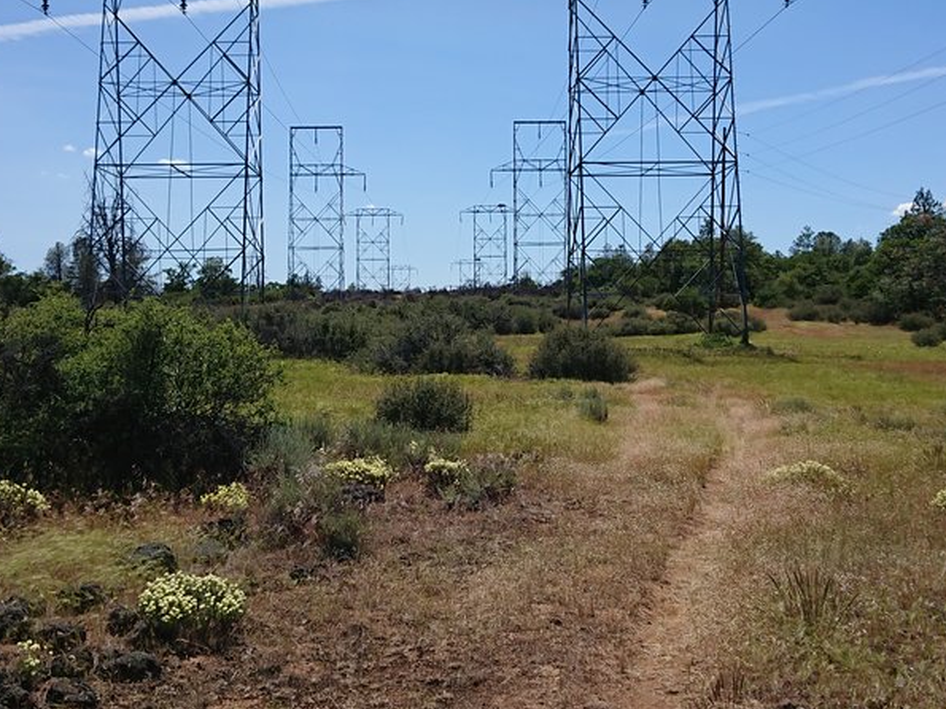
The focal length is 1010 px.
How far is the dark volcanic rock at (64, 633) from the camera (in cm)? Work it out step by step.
Edge pixels: (34, 636), (87, 633)
True size ≈ 36.5 cm
Size in pixels = √((87 - 34)² + (636 - 633)²) = 53 px
Distance = focal length × true size / size in pixels = 1010 × 36.5 / 53 = 695.6 cm
